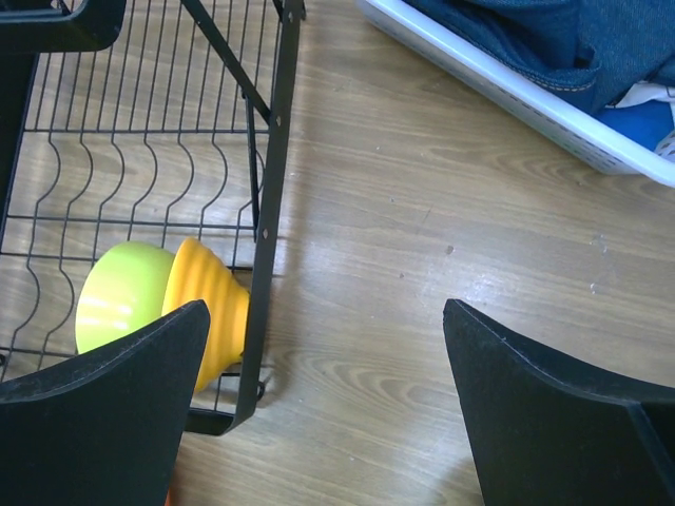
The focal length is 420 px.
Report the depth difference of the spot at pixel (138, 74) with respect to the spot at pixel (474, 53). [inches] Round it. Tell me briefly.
Estimated 6 in.
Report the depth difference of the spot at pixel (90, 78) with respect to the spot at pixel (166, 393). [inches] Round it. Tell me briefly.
Estimated 13 in.
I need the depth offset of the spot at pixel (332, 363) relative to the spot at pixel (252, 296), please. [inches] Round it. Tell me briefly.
Looks like 2 in.
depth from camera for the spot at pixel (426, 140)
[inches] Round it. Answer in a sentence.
It's about 15 in away.
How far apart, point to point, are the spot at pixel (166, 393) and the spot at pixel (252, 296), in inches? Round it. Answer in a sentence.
It comes to 8 in.
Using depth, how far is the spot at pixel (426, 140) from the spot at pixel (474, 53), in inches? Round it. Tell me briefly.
Close to 4 in.
